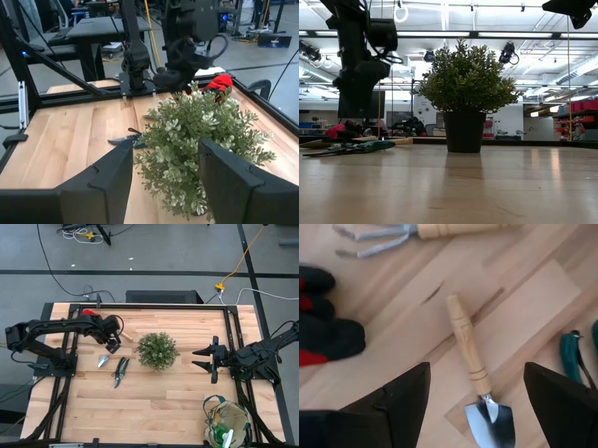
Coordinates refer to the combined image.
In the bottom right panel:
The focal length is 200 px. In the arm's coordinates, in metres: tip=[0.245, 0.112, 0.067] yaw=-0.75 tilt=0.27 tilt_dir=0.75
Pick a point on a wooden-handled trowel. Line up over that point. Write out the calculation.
Wooden-handled trowel: pixel (476, 365)
Spot straight below the gripper: (471, 354)
Gap right in the image ~ 0.005 m
Gap up in the image ~ -0.011 m
Image right, in the arm's axes = (cos(yaw), sin(yaw)) = (cos(-0.75), sin(-0.75)) = (0.732, -0.682)
Image up, in the arm's axes = (-sin(yaw), cos(yaw)) = (0.682, 0.732)
Move = gap right * image right + gap up * image up = 0.005 * (0.732, -0.682) + (-0.011) * (0.682, 0.732) = (-0.004, -0.011) m
Goal = tip + move = (0.245, 0.112) + (-0.004, -0.011) = (0.241, 0.101) m
Length of the move = sqrt((-0.004)**2 + (-0.011)**2) = 0.012 m
Lined up to begin with (within 0.02 m)? 0.012 < 0.02, so yes
